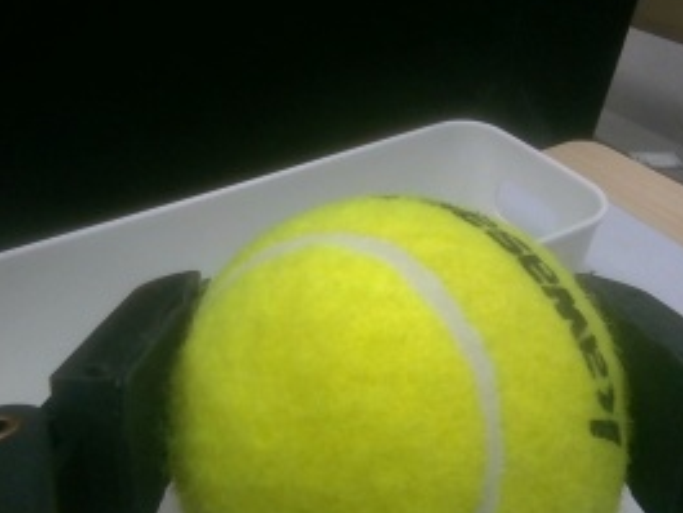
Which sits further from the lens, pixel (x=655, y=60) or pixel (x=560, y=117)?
pixel (x=655, y=60)
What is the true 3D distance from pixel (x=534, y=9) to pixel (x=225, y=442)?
142.7 cm
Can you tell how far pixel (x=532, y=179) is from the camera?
25.9 cm
